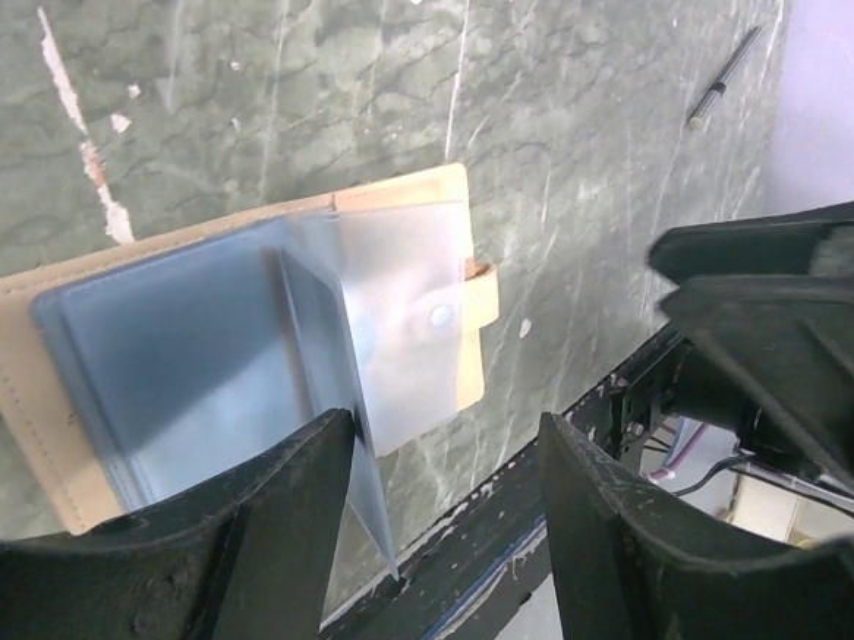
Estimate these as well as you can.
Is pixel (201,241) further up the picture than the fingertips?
yep
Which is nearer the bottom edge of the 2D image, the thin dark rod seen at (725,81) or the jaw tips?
the jaw tips
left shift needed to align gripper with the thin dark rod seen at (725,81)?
nope
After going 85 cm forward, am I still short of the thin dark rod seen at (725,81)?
nope
